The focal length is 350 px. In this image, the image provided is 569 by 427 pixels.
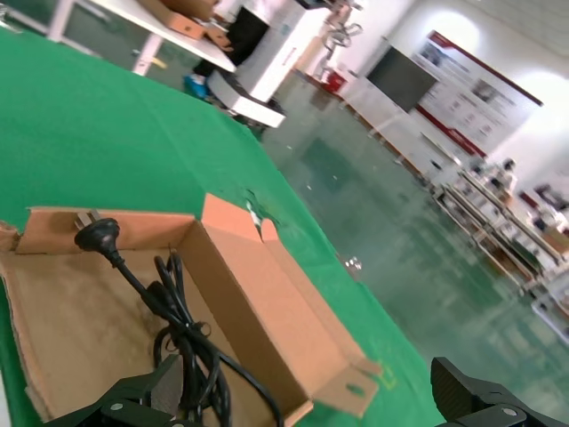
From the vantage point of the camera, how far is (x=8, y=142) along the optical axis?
384 millimetres

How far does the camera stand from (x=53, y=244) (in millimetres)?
310

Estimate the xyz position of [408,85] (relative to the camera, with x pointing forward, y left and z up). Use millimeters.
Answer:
(6509, -2294, 2441)

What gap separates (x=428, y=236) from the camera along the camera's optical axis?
492.0 cm

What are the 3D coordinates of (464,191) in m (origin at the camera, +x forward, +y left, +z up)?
(5.957, -3.062, 0.415)

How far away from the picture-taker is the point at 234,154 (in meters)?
0.770

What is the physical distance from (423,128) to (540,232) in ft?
8.487

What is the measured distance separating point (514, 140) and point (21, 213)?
6.923 meters

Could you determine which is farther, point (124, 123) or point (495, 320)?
point (495, 320)

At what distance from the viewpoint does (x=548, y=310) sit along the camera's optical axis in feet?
17.211

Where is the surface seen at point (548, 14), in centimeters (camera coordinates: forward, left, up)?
(553.0, -419.4, 322.3)

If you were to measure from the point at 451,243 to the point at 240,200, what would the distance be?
17.973 feet

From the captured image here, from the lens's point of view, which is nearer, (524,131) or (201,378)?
(201,378)

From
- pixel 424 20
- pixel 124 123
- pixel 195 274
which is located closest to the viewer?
pixel 195 274

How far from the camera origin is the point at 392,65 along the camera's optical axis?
6658 mm

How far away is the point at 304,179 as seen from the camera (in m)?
3.564

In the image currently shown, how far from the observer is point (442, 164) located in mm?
6176

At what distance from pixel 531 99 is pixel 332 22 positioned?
4567 millimetres

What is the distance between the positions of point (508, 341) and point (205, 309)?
4.471 m

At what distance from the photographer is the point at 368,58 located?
22.422 feet

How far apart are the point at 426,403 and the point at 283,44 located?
2730 millimetres

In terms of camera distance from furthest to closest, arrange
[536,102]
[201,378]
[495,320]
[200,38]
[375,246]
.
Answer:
[536,102] > [495,320] > [375,246] > [200,38] > [201,378]

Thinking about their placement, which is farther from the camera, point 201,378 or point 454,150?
point 454,150
